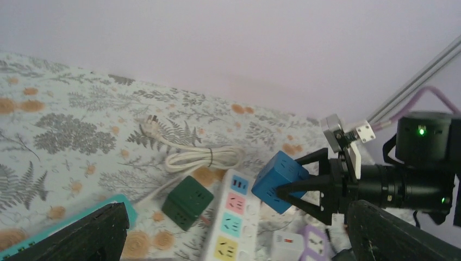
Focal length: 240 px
Suppose the wrist-camera picture is spun 180 degrees. Of the white cube at (287, 249) or the blue cube at (282, 171), which ends up closer to the image's bottom?
The blue cube.

Which would a vertical shutter slit moving right-to-left across the frame expose last, the green cube at (189, 198) or the white cube at (287, 249)?
The green cube.

Scanning the photo from top to bottom, which of the white cube at (287, 249) or the blue cube at (282, 171) would you reach first?
The blue cube.

For an arm entering from the right edge of the camera's view, which of the green cube at (189, 198) or the white cube at (287, 249) is first in line?
The white cube.

